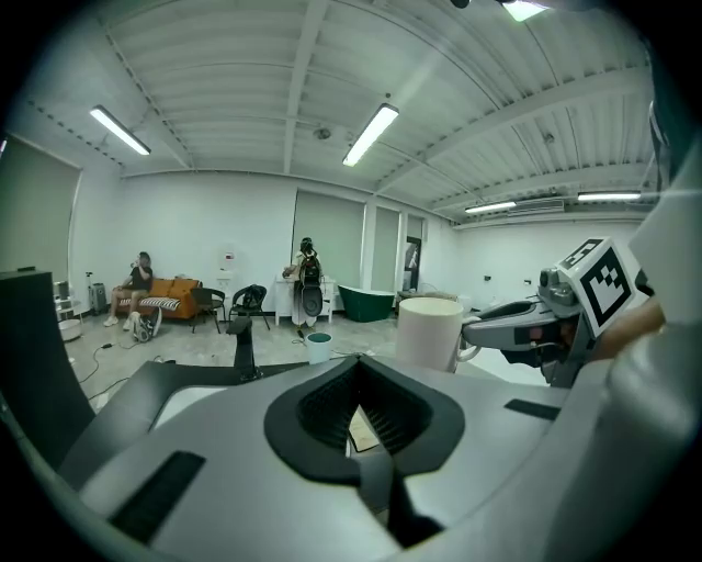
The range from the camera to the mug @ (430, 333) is 0.155 meters.
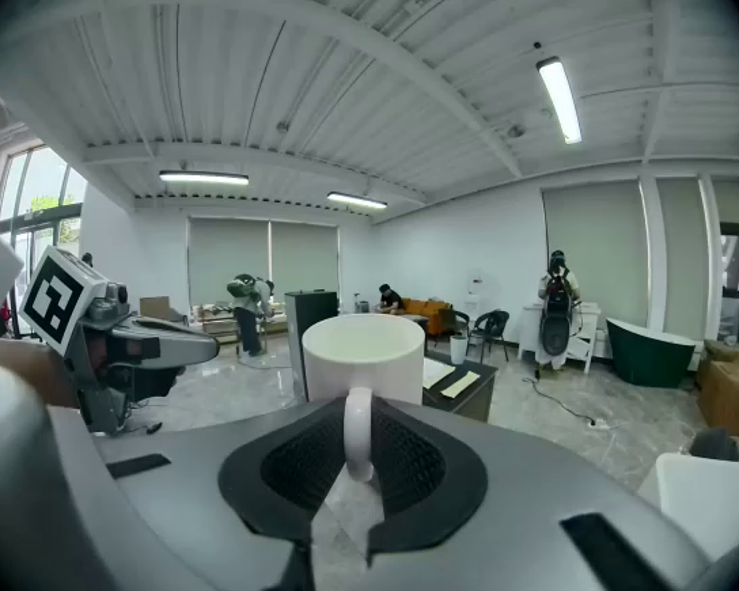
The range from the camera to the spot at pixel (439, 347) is 3.187 meters.
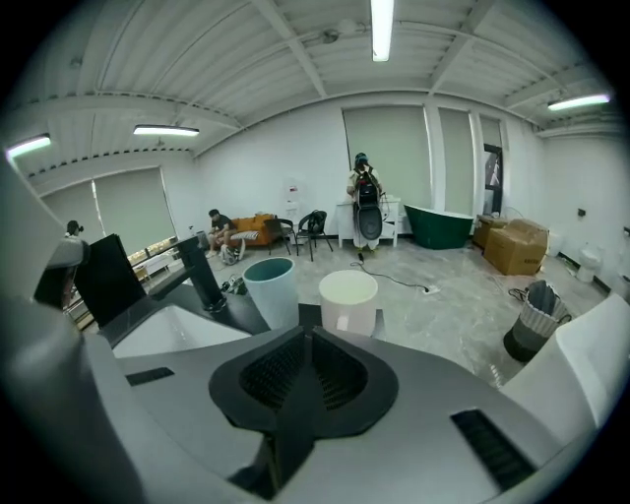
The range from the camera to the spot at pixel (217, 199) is 3.359 meters.
